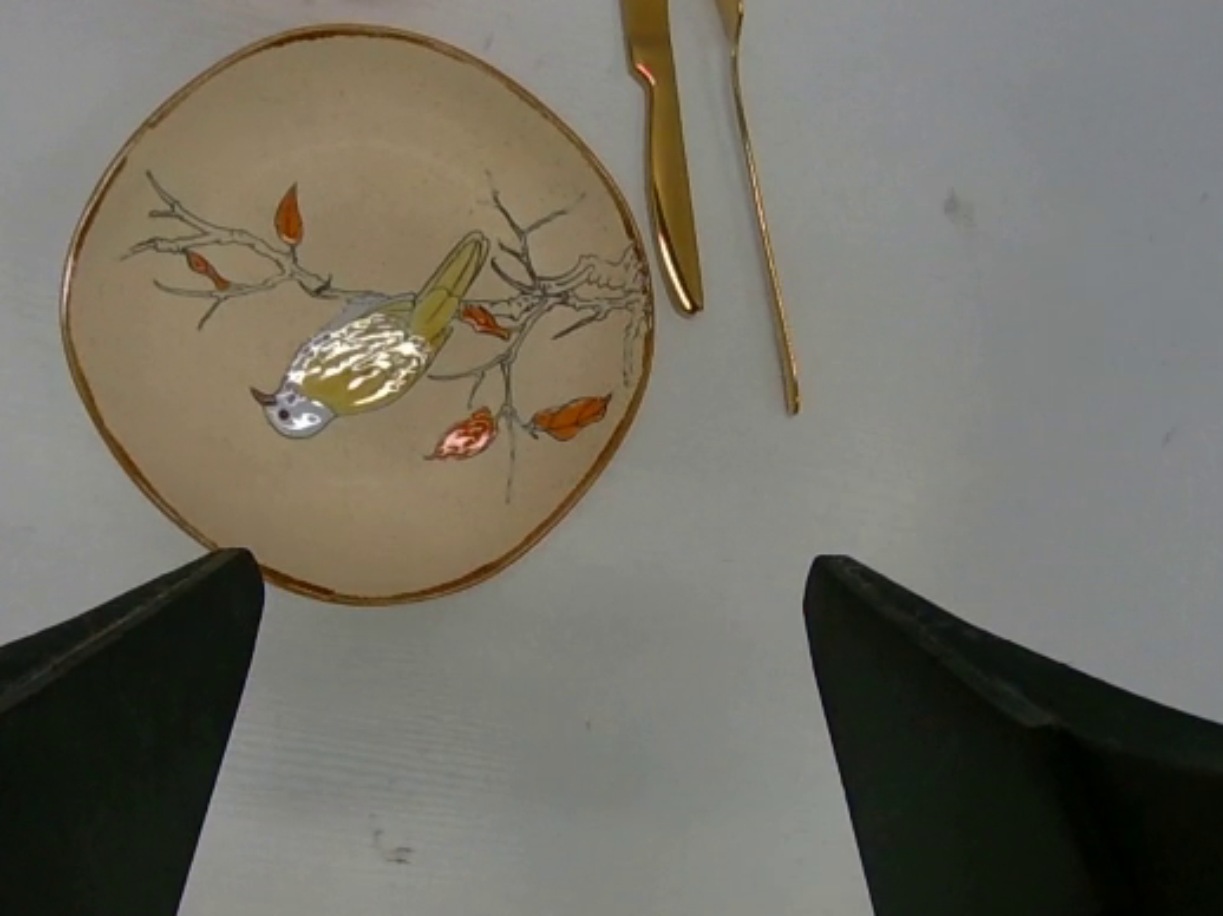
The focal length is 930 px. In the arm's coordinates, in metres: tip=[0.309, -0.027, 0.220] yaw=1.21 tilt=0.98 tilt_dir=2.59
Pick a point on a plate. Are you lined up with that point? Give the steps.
Plate: pixel (350, 310)
Where the gripper would land if lowered vertically: (406, 548)
Offset right in the picture ≈ -0.021 m
Offset up in the picture ≈ 0.087 m
Picture right, in the arm's axes = (cos(yaw), sin(yaw)) = (cos(1.21), sin(1.21)) = (0.353, 0.936)
Picture up, in the arm's axes = (-sin(yaw), cos(yaw)) = (-0.936, 0.353)
Move = offset right · picture right + offset up · picture up = -0.021 · (0.353, 0.936) + 0.087 · (-0.936, 0.353) = (-0.089, 0.011) m
Target = tip + move = (0.309, -0.027) + (-0.089, 0.011) = (0.220, -0.016) m
Length of the move = √((-0.089)² + 0.011²) = 0.090 m
Lined up (within 0.02 m)? 0.090 ≥ 0.02, so no
